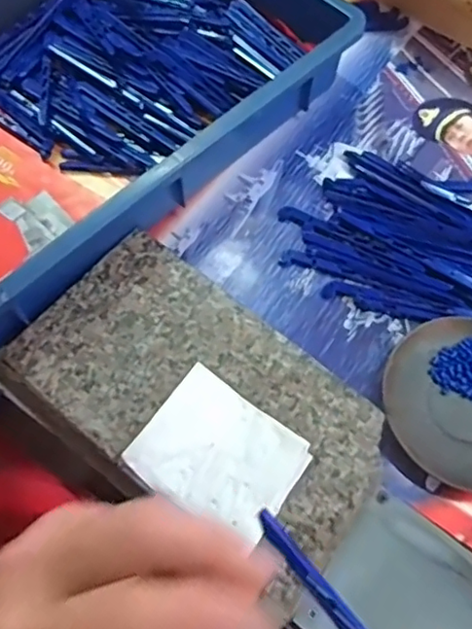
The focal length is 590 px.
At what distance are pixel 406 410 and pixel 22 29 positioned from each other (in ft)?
1.576

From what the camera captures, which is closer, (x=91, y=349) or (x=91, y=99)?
(x=91, y=349)

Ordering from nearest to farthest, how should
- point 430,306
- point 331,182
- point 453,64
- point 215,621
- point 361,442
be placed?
point 215,621, point 361,442, point 430,306, point 331,182, point 453,64

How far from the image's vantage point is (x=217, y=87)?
0.508 metres

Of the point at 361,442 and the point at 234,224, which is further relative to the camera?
the point at 234,224

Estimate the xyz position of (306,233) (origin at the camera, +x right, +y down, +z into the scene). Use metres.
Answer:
(0.057, -0.066, 0.474)

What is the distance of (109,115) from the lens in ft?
1.676

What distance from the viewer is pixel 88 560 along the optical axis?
18.8 centimetres

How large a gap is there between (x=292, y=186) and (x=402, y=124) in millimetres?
122

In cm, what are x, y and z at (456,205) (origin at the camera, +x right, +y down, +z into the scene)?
(17.7, -8.8, 46.3)

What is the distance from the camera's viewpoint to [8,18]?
1.803 ft

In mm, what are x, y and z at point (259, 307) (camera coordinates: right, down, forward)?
(18, -6, 453)

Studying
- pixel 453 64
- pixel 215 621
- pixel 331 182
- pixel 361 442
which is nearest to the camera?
pixel 215 621

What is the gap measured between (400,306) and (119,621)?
0.321 meters

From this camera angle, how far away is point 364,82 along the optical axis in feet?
1.758

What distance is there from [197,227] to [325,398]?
174 mm

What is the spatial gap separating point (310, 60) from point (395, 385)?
259mm

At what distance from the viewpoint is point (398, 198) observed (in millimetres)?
474

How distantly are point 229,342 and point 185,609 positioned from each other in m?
0.244

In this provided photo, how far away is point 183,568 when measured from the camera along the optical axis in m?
0.186

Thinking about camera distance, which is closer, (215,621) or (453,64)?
(215,621)

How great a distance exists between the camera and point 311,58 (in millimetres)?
452

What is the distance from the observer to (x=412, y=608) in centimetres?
36.1
